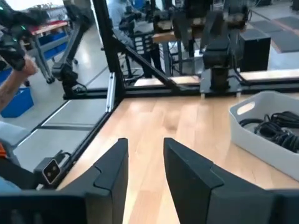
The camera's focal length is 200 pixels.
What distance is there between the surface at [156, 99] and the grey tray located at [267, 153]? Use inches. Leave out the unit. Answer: 15.5
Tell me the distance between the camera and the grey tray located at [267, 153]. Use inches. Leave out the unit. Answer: 15.7
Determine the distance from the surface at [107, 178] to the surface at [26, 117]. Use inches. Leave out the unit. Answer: 123.9
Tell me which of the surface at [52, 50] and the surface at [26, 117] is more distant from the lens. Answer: surface at [52, 50]
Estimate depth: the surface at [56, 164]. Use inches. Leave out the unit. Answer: 17.3
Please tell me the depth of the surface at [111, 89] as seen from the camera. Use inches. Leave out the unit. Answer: 28.9
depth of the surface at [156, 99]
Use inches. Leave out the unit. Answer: 28.3
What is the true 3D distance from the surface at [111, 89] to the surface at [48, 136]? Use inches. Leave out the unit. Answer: 71.3
